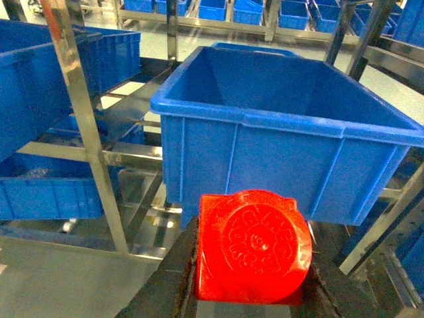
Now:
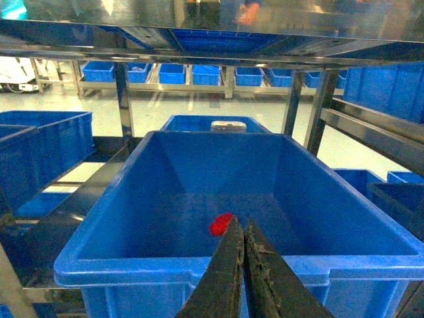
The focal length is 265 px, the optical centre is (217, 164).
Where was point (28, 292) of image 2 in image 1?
[106, 155]
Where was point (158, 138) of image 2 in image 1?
[206, 52]
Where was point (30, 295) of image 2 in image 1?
[107, 158]
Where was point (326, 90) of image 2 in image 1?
[375, 24]
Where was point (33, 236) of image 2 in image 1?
[107, 116]
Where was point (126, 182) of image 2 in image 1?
[186, 73]
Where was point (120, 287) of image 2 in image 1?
[192, 120]
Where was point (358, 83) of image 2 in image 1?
[414, 20]
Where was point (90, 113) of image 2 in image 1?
[139, 33]
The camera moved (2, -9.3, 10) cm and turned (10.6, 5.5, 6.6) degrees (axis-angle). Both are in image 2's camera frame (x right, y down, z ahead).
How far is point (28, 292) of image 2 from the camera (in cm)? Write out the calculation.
Match in image 1: (106, 155)
Lens distortion: small
Corrected for the turn = (106, 155) rotated by (-10.6, -5.5, -6.6) degrees = (75, 220)
Parallax in y = 220 - 292 = -72 px
Pixels from centre = 220 - 164 = 56 px
Depth = (focal length * move down - pixels from centre * move ahead) / parallax = (265 * (-9.3) - 56 * 10) / (-72) = (-2464.5 - 560) / (-72) = -3024.5 / (-72) = 42.0 cm
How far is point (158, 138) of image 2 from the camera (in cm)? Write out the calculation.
Match in image 1: (206, 52)
Lens distortion: small
Corrected for the turn = (206, 52) rotated by (-10.6, -5.5, -6.6) degrees = (172, 109)
Parallax in y = 109 - 138 = -29 px
Pixels from centre = 109 - 164 = -55 px
Depth = (focal length * move down - pixels from centre * move ahead) / parallax = (265 * (-9.3) - (-55) * 10) / (-29) = (-2464.5 - (-550)) / (-29) = -1914.5 / (-29) = 66.0 cm
